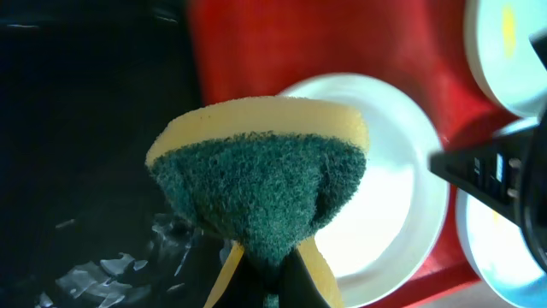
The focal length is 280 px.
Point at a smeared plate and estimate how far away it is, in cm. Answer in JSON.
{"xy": [377, 239], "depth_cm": 25.4}
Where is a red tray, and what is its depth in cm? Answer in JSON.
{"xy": [270, 43], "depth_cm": 21.5}
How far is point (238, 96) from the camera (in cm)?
21.3
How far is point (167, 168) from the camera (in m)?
0.07
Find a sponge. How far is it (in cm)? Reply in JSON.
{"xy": [257, 162], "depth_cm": 6.1}
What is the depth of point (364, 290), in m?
0.25
